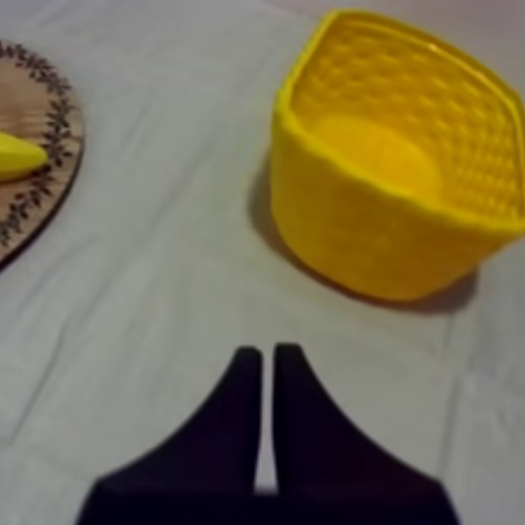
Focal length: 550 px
Query: At a 10cm opening, is the basket seen at <391, 238> too wide for the gripper fingers? Write 1 for yes and 0 for no.
Result: 1
Query: Considering only horizontal position, should the basket seen at <391, 238> be moved right or left to be centred in the frame?
Result: left
